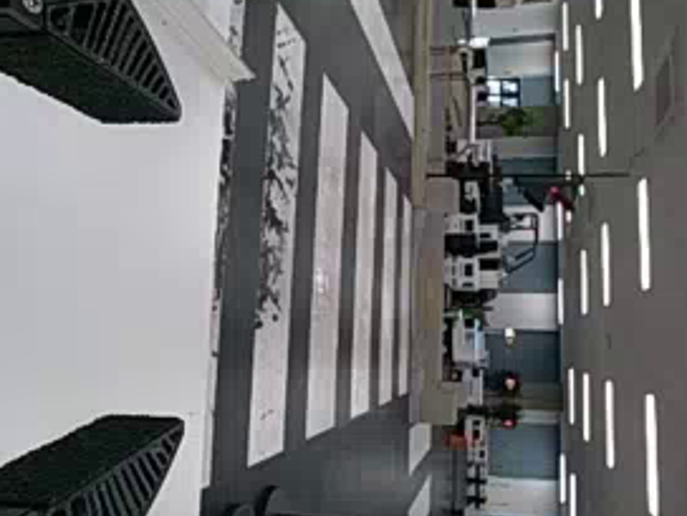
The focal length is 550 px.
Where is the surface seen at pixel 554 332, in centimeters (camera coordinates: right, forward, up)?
(512.9, 1298.6, -181.3)

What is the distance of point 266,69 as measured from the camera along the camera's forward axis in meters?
2.678

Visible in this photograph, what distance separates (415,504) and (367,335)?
11.699ft

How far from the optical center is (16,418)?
0.441 meters

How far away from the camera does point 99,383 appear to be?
1.726ft

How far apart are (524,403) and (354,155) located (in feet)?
36.039

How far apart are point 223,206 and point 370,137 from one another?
8.517 feet

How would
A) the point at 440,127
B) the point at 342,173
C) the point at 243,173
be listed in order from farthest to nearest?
the point at 440,127 > the point at 342,173 > the point at 243,173

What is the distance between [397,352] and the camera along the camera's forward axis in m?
5.844

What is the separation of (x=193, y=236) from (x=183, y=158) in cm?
9.4

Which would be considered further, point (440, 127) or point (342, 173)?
point (440, 127)

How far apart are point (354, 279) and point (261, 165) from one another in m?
1.750

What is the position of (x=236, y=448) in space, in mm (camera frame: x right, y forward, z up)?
(-458, 2380, -822)

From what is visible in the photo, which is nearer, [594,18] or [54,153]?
[54,153]

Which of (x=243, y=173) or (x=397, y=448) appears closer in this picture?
(x=243, y=173)

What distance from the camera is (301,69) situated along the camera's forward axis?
311.8 cm

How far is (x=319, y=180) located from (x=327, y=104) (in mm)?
516

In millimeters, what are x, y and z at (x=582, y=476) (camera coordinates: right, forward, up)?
(4532, 10036, -4155)

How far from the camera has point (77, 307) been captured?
0.500 metres

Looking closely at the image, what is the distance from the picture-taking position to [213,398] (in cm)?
219.7

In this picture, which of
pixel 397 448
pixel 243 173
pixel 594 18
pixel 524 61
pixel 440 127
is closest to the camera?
pixel 243 173

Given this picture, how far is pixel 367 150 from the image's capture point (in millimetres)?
4559

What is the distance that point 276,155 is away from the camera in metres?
2.804
